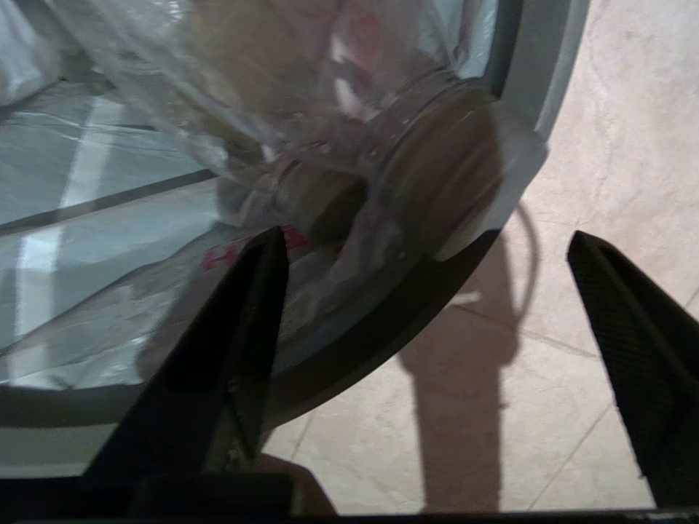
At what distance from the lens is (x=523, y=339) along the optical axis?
18.28 inches

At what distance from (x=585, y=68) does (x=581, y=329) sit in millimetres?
252

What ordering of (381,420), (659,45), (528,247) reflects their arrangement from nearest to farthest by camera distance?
(659,45), (528,247), (381,420)

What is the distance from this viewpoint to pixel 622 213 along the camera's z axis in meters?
0.41

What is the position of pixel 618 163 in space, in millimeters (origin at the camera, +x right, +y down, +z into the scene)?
(231, -85, 384)

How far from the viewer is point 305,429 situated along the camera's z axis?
51.4cm

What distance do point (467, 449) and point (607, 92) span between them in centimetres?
39.6

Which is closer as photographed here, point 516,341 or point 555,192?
point 555,192

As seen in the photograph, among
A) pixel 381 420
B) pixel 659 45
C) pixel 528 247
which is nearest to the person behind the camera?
pixel 659 45

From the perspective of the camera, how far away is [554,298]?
0.44 metres

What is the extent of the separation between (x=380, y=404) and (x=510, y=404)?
143mm

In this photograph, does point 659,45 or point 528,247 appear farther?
point 528,247

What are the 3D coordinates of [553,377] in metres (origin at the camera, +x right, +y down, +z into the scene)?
(0.218, 0.124, 0.485)

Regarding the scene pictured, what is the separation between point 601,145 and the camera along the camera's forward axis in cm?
37.7

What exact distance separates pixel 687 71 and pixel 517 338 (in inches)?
10.88

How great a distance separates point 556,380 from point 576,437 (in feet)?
0.30

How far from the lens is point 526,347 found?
0.47 metres

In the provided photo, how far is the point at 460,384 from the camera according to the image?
0.49m

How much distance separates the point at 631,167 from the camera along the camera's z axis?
385 millimetres

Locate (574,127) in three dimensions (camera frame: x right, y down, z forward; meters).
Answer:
(0.185, -0.111, 0.372)

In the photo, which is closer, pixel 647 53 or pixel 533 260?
pixel 647 53

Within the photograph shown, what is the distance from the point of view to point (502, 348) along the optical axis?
470 millimetres

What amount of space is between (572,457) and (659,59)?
0.44 m
